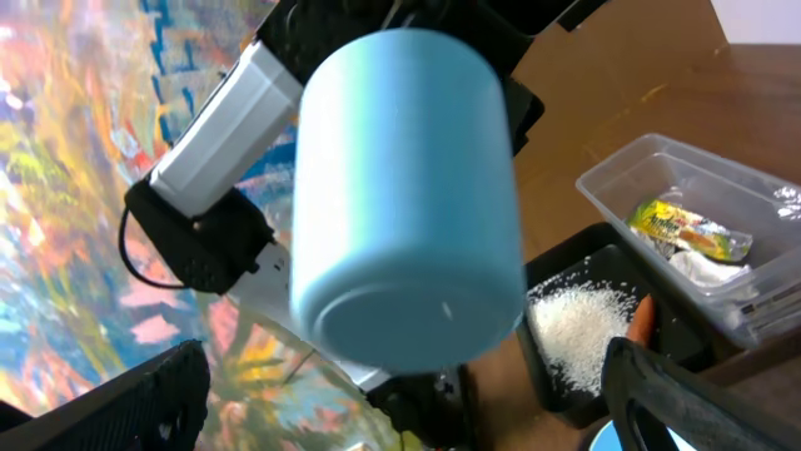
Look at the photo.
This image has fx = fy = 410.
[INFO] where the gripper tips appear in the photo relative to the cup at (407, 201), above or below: below
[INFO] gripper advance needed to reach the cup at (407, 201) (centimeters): 1.1
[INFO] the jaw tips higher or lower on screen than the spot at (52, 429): higher
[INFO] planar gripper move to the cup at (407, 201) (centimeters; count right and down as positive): [0.2, -3.9]
